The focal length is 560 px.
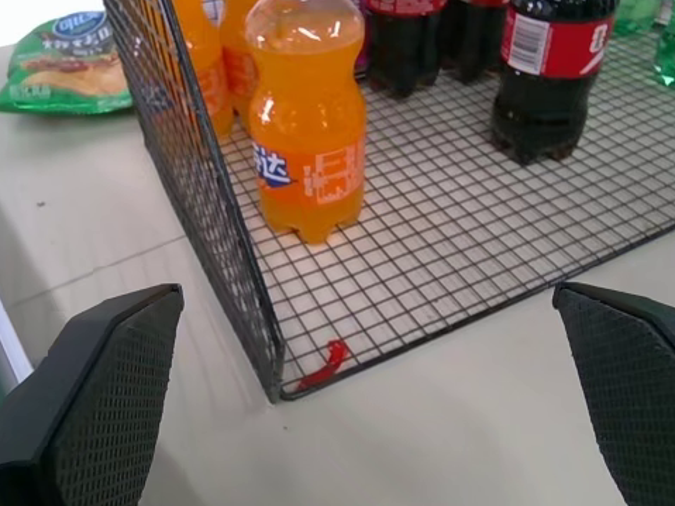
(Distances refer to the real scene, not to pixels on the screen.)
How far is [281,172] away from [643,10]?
407 mm

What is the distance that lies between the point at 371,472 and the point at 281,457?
36 millimetres

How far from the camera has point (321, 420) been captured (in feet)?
0.770

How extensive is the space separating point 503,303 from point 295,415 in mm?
118

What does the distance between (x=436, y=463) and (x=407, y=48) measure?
11.42 inches

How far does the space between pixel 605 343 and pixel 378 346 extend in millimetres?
177

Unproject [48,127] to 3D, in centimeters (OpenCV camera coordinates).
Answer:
(-22.7, -9.9, 42.4)

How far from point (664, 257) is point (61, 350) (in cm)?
31.4

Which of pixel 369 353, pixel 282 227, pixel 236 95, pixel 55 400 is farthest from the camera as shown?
pixel 236 95

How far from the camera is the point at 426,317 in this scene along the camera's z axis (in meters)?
0.276

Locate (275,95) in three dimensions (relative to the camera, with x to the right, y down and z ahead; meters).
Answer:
(-0.030, -0.075, 0.261)

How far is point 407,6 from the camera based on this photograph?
0.376 m

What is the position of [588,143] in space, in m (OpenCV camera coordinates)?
(0.173, -0.076, 0.387)

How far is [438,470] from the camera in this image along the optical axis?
8.58 inches

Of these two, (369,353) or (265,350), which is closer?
(265,350)

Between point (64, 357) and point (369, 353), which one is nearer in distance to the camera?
point (64, 357)

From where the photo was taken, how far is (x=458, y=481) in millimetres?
214

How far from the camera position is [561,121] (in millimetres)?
345

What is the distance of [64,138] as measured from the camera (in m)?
0.412

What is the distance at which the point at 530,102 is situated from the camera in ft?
1.108

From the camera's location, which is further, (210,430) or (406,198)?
(406,198)

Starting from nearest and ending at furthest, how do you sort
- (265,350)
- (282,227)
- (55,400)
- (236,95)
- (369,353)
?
(55,400), (265,350), (369,353), (282,227), (236,95)

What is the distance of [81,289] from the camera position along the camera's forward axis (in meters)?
0.297
